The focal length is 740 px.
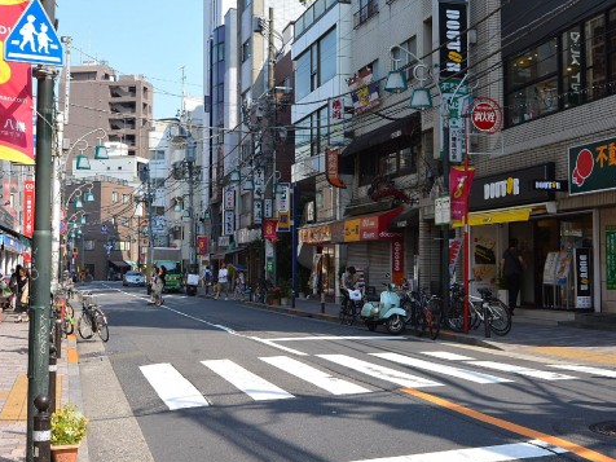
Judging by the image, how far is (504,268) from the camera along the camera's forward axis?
67.8ft

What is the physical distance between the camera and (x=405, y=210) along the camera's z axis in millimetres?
28665

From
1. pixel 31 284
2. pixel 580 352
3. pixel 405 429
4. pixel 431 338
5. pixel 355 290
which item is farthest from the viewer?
pixel 355 290

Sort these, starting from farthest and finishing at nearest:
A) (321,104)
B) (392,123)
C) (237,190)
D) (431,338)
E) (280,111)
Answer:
1. (237,190)
2. (280,111)
3. (321,104)
4. (392,123)
5. (431,338)

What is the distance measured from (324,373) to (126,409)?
10.9ft

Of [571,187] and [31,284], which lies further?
[571,187]

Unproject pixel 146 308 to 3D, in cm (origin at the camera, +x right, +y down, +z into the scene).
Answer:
(-684, 330, 3181)

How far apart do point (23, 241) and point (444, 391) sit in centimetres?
4248

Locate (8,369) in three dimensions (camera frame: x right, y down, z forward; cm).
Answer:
(-485, 224, 1221)

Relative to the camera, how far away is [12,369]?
12.2 meters

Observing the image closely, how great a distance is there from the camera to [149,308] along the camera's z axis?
31841 mm

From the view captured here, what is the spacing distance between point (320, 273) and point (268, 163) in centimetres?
1020

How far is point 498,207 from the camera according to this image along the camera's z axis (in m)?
21.6

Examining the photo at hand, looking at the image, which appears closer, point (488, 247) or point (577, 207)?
point (577, 207)

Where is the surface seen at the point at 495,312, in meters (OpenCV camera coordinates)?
(4.39, 1.91, 17.35)

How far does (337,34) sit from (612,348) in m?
24.4

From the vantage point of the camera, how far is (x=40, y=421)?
5305 mm

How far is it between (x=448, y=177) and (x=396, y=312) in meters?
3.73

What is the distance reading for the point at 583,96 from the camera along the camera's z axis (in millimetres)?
19136

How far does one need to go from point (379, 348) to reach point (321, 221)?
79.6 feet

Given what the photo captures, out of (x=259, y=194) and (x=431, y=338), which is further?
(x=259, y=194)

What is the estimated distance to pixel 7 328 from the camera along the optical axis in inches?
824

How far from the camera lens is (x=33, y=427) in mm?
5806
